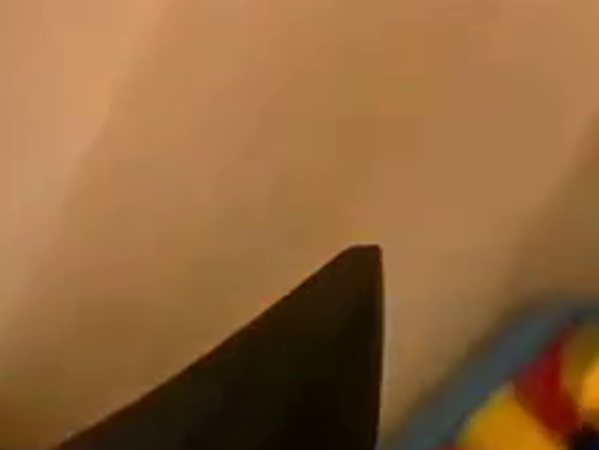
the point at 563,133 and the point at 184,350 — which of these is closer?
the point at 563,133

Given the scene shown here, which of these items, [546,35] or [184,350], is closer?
[546,35]

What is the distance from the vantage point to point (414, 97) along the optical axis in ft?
0.96

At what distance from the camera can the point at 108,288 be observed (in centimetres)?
31.8

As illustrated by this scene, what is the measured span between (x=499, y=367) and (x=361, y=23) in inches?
4.64

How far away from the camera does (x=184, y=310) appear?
1.041 feet

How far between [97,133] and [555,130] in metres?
0.15

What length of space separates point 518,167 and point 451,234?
3.2 cm

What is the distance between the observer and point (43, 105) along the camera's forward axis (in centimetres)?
30.6

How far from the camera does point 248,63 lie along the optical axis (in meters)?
0.29

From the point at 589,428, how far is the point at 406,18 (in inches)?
5.46

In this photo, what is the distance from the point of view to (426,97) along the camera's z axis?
0.29 metres

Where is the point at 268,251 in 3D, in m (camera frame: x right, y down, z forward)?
(-0.009, 0.008, 0.309)

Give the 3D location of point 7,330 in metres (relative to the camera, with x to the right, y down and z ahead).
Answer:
(-0.096, 0.034, 0.326)

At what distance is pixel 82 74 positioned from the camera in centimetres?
30.3

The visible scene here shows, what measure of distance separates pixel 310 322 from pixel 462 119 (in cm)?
21.7

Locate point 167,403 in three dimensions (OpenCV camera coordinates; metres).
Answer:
(-0.009, 0.013, 0.072)

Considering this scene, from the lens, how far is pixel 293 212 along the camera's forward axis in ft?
1.00

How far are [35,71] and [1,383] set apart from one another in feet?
0.35

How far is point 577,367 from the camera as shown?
10.35 inches

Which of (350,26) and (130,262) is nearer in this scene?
(350,26)
